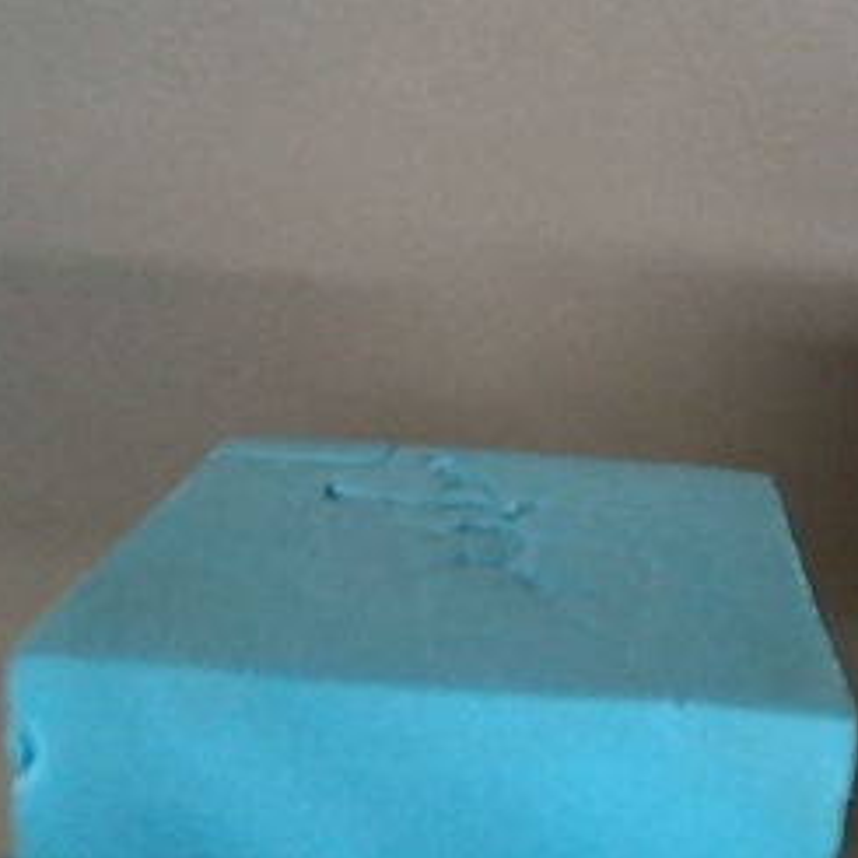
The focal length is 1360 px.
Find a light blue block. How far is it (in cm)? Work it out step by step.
Location: (436, 761)
Endpoints: (15, 793), (845, 793)
Size in pixels = 845 - 15 = 830 px
Actual size ≈ 6.2 cm
Depth = focal length * actual size / size in pixels = 1360 * 6.2 / 830 = 10.2 cm
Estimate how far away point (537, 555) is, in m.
0.125
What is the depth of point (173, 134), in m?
0.273
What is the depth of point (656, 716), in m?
0.098
